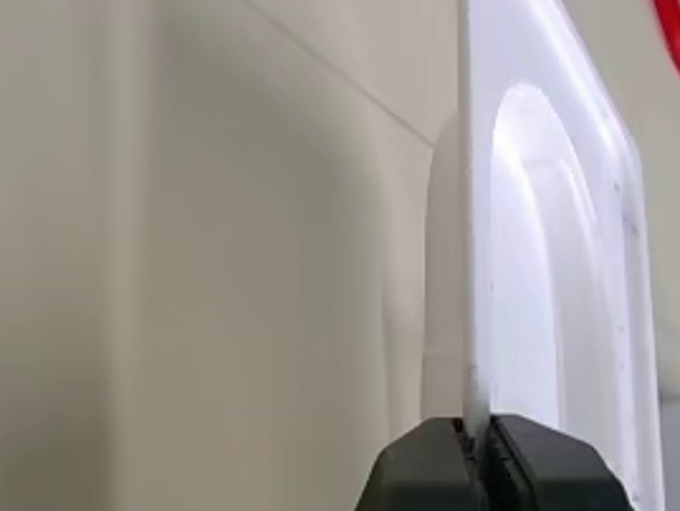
Which is closer to where the photo was taken from, the point at (x=388, y=492) or the point at (x=51, y=297)?

point at (x=388, y=492)

Okay, the point at (x=302, y=92) versus the point at (x=31, y=406): which one's closer to the camera?

point at (x=31, y=406)

depth of the point at (x=107, y=459)
Measure in cm. Number only.

17.4

How far away does the point at (x=31, y=497) sit from the point where this was shot in cm? Number only.

15.8

For this image, determine the depth of the point at (x=97, y=441). Measure in cm. Number only.

17.4

